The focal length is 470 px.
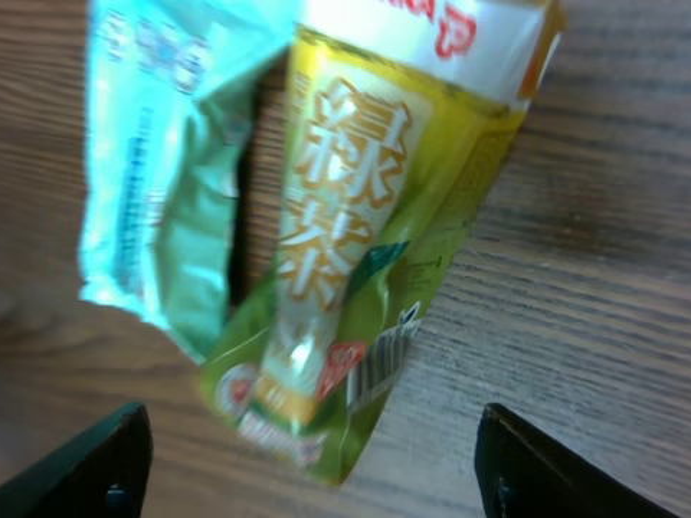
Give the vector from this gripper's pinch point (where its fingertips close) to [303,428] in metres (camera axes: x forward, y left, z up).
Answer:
(0.019, 0.003, -0.007)

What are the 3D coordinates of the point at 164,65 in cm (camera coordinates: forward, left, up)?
(12.8, 5.1, 5.5)

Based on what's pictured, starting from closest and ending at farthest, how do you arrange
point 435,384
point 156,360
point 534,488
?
point 534,488
point 435,384
point 156,360

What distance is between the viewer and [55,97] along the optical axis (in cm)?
18.4

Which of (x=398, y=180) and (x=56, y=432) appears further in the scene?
(x=56, y=432)

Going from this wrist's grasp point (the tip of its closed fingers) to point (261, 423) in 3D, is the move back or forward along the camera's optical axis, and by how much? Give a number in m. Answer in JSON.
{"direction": "forward", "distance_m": 0.023}

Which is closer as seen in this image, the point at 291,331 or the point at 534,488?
the point at 534,488

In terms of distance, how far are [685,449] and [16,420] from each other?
320 mm

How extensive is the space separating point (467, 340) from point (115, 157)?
0.128 meters

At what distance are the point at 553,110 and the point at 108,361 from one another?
0.687ft

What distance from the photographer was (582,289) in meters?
0.130

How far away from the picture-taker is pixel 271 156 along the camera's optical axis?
15.4 centimetres

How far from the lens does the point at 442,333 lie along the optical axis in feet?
0.485

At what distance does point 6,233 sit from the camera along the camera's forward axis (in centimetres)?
22.0

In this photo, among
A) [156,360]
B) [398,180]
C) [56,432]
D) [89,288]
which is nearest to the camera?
[398,180]

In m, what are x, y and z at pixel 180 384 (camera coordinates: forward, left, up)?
(0.200, 0.072, -0.055)

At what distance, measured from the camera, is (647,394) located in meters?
0.131

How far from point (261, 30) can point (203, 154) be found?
0.038m

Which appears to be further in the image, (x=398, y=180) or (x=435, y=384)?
(x=435, y=384)

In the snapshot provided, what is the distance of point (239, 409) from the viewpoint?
0.124m

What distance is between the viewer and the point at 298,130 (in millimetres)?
98

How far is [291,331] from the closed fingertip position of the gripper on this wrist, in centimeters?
2.3

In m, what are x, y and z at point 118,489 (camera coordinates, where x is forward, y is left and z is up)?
(0.079, 0.040, -0.041)

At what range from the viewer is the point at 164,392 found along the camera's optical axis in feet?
0.673

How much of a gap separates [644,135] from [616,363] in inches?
2.36

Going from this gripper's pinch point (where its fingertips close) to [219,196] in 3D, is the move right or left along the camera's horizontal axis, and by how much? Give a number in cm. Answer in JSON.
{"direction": "left", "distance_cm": 3.2}

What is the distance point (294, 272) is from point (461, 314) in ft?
0.205
